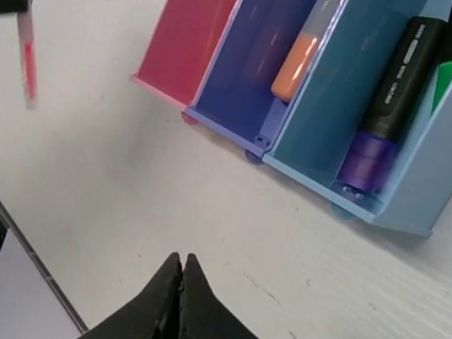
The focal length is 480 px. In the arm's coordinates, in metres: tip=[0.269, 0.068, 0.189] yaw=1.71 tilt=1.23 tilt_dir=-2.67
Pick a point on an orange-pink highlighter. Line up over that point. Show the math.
Orange-pink highlighter: at (297, 62)
Spot straight below the gripper: (399, 289)
Gap right in the picture: about -0.047 m
Gap up in the picture: about 0.151 m
Picture right, in the arm's axes = (cos(yaw), sin(yaw)) = (cos(1.71), sin(1.71)) = (-0.139, 0.990)
Picture up, in the arm's axes = (-sin(yaw), cos(yaw)) = (-0.990, -0.139)
Move = gap right * picture right + gap up * picture up = -0.047 * (-0.139, 0.990) + 0.151 * (-0.990, -0.139) = (-0.143, -0.068) m
New position = tip + move = (0.269, 0.068) + (-0.143, -0.068) = (0.126, 0.000) m
Distance to move = sqrt((-0.143)^2 + (-0.068)^2) = 0.158 m
Lined up already (within 0.02 m)? 0.158 >= 0.02, so no
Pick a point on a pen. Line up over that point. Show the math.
Pen: at (27, 26)
Spot straight below the gripper: (399, 289)
Gap right in the picture: about -0.167 m
Gap up in the picture: about 0.166 m
Picture right, in the arm's axes = (cos(yaw), sin(yaw)) = (cos(1.71), sin(1.71)) = (-0.139, 0.990)
Picture up, in the arm's axes = (-sin(yaw), cos(yaw)) = (-0.990, -0.139)
Move = gap right * picture right + gap up * picture up = -0.167 * (-0.139, 0.990) + 0.166 * (-0.990, -0.139) = (-0.141, -0.188) m
New position = tip + move = (0.269, 0.068) + (-0.141, -0.188) = (0.128, -0.120) m
Distance to move = sqrt((-0.141)^2 + (-0.188)^2) = 0.235 m
Lined up already (within 0.02 m)? 0.235 >= 0.02, so no
